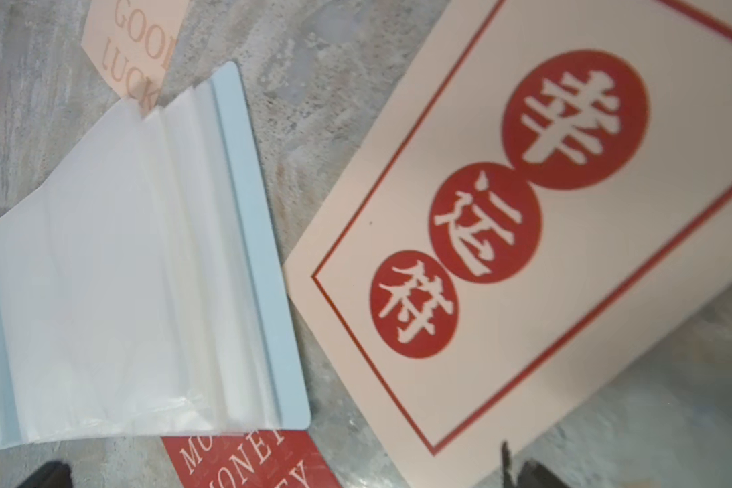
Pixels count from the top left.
[request] If the pale blue album booklet at pixel (108, 319) were knocked straight sideways toward the farther of the photo's left and right edges, which edge would it head for, right or left?
[reply] Right
[request] If the camera rolled a full turn around its lens axis, which side of the image would the pale blue album booklet at pixel (108, 319) be on, right or left?
[reply] Left
